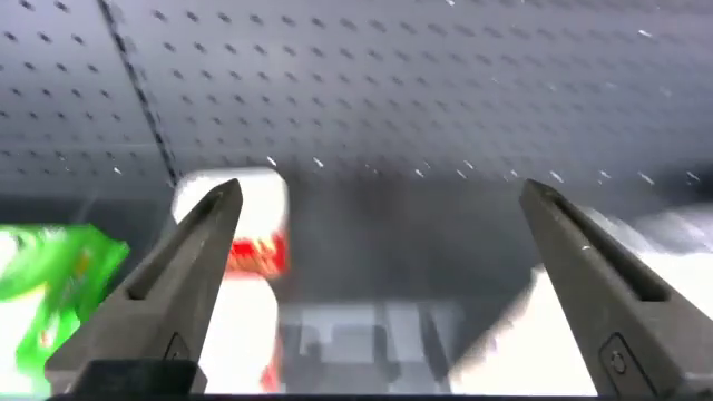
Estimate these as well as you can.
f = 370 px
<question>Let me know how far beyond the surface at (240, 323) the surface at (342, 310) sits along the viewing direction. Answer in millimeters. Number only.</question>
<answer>95</answer>
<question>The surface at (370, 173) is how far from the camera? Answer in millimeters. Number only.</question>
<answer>434</answer>
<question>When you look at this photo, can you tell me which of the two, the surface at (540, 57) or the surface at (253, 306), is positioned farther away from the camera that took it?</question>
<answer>surface at (540, 57)</answer>
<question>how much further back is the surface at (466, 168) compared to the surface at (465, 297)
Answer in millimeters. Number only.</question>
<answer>102</answer>
